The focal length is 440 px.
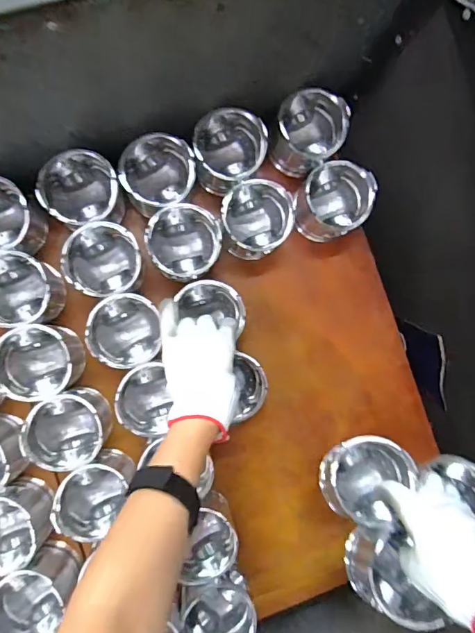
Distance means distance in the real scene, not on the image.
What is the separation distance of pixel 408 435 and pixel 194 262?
0.399 meters

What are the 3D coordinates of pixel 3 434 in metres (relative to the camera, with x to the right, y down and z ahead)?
(-0.300, 0.151, 0.560)

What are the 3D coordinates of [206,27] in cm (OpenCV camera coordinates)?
(-2.9, -27.5, 41.6)

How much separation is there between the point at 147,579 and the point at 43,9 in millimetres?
427

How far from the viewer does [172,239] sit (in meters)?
0.585

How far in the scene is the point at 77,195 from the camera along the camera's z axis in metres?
0.581

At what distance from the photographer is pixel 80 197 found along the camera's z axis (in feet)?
1.894

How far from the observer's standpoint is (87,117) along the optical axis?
1.667 ft

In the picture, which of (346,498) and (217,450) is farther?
(217,450)

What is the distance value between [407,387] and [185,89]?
50.2 cm

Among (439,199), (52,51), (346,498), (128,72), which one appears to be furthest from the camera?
(439,199)

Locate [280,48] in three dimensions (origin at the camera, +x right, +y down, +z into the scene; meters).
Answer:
(0.048, -0.303, 0.495)

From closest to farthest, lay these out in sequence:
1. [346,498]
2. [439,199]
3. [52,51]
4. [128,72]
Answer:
[52,51], [128,72], [346,498], [439,199]

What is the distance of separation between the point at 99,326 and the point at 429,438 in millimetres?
498

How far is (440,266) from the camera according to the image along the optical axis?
2.135 feet

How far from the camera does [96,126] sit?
0.526m

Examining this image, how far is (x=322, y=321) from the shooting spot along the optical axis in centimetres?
63.6

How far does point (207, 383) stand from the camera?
0.473 m

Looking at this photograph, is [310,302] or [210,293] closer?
[210,293]

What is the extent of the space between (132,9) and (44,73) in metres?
0.102

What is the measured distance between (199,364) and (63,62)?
0.314 meters

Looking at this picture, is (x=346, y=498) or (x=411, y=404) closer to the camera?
(x=346, y=498)

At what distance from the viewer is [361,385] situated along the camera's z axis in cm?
63.3
